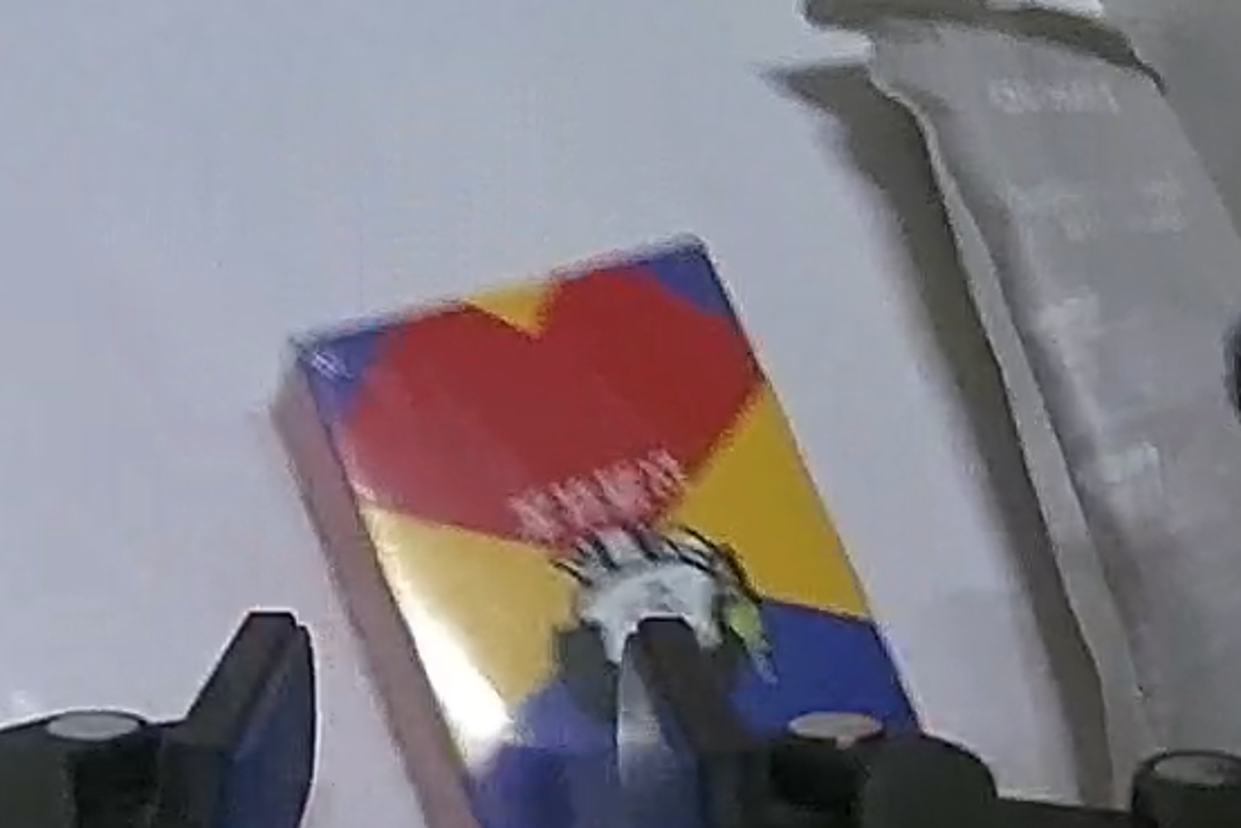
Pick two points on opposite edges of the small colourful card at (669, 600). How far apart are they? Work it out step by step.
Physical size: about 6.1 cm
Edge pixels: (388, 713), (836, 534)
Apparent size = sqrt((836 - 388)^2 + (713 - 534)^2) = 482 px
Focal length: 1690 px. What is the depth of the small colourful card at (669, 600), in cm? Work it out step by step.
Distance = focal length * physical size / apparent size = 1690 * 6.1 / 482 = 21.4 cm
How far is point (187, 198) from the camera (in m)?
0.233
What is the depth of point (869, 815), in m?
0.094
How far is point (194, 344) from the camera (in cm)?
22.3
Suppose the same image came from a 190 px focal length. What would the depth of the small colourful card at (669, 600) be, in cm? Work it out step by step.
Distance = focal length * physical size / apparent size = 190 * 6.1 / 482 = 2.4 cm
